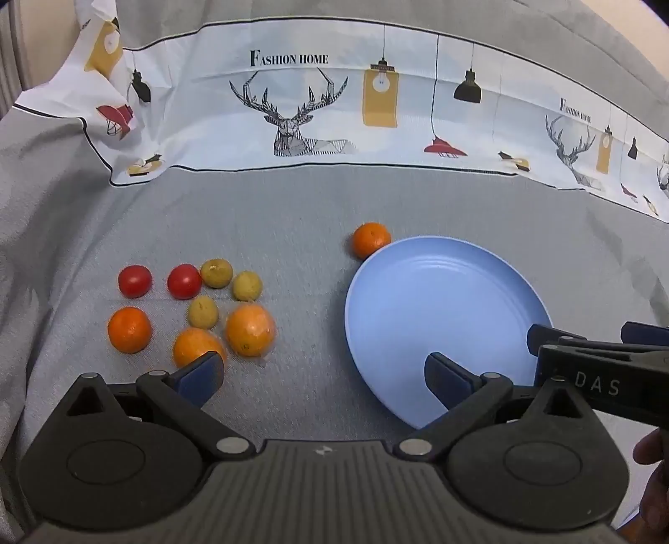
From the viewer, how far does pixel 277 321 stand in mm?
255

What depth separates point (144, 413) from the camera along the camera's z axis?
8.0 cm

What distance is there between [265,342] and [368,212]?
201 millimetres

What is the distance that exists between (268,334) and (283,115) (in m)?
0.402

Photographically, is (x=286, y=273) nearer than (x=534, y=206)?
Yes

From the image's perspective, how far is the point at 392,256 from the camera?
284 mm

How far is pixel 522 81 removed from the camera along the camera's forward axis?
0.421m

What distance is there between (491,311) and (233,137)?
0.434m

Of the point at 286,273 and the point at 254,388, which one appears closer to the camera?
the point at 254,388

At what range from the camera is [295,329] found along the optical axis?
0.828ft

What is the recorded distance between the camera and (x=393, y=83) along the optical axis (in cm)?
44.6

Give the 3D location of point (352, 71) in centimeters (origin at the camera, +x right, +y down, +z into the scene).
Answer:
(4.3, -34.8, 43.0)

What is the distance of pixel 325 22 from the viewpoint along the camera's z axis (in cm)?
36.6

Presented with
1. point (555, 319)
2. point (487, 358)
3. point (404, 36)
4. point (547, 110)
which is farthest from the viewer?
point (547, 110)

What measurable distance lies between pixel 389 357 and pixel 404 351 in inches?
0.56

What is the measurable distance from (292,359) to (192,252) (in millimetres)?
153

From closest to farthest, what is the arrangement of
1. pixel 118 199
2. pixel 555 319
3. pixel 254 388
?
pixel 254 388, pixel 555 319, pixel 118 199

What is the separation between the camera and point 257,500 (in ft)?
0.145

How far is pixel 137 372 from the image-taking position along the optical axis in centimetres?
20.9

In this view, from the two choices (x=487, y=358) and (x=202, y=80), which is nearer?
(x=487, y=358)

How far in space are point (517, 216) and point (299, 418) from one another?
38.0cm

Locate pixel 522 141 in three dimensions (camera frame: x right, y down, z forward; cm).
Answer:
(40.6, -28.9, 50.4)

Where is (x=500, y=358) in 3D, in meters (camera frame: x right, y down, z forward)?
(0.153, 0.069, 0.237)
